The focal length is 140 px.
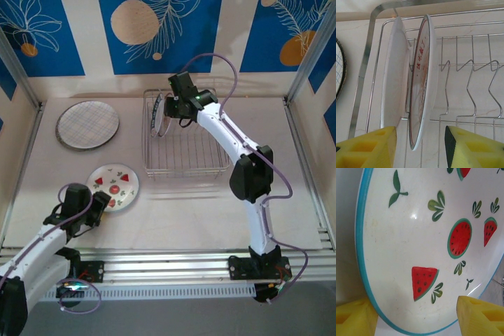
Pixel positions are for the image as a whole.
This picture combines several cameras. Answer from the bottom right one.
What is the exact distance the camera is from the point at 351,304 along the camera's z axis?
0.077 meters

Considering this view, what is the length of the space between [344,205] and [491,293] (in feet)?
1.025

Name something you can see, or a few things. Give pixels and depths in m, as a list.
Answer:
- watermelon plate (418,238): 0.102 m

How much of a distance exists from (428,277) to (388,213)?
6.8 cm

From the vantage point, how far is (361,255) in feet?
0.217

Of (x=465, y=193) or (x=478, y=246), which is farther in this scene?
(x=478, y=246)

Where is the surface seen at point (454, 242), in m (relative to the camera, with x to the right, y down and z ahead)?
(0.033, -0.009, 0.134)

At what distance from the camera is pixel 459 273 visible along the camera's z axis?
0.159m

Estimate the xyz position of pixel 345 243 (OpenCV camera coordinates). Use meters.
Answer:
(-0.042, -0.005, 0.075)

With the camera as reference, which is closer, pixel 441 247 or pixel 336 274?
pixel 336 274

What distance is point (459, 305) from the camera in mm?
90

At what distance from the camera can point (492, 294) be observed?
29.9 cm

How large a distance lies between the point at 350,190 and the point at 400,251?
0.046 m

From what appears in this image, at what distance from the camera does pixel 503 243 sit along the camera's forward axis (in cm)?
19.5

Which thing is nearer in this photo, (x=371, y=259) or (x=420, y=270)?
(x=371, y=259)

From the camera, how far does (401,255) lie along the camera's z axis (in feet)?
0.315

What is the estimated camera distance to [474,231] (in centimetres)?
15.4

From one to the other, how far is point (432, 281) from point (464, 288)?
0.069 m
